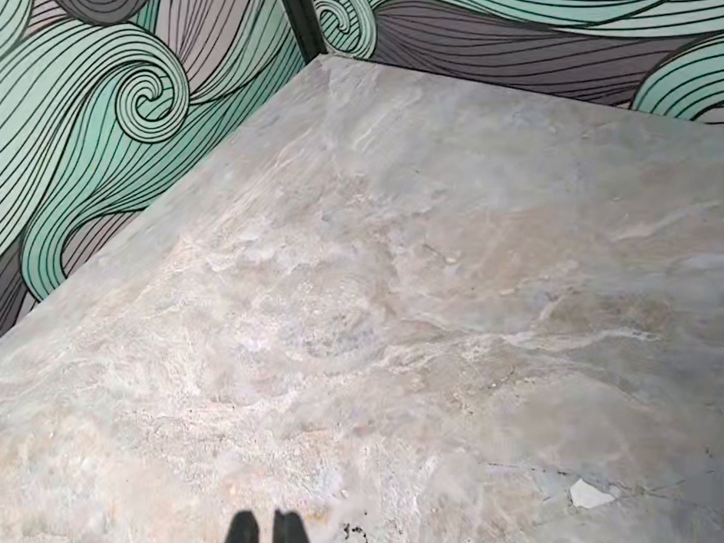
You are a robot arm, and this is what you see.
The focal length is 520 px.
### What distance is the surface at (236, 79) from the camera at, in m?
Roughly 0.74 m

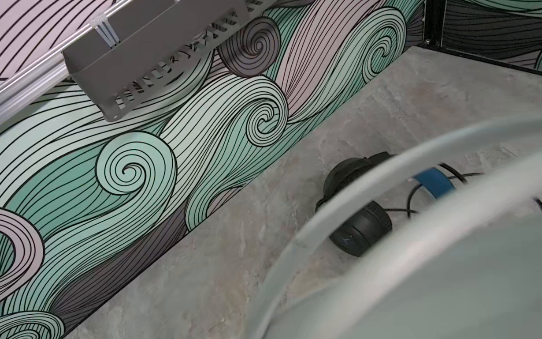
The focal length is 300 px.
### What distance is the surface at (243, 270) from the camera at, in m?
Roughly 0.54 m

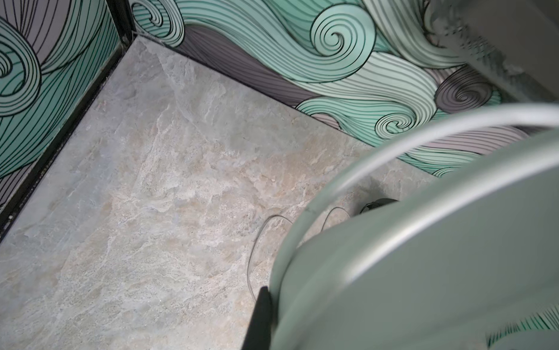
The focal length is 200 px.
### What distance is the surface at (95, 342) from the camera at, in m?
Roughly 0.29 m

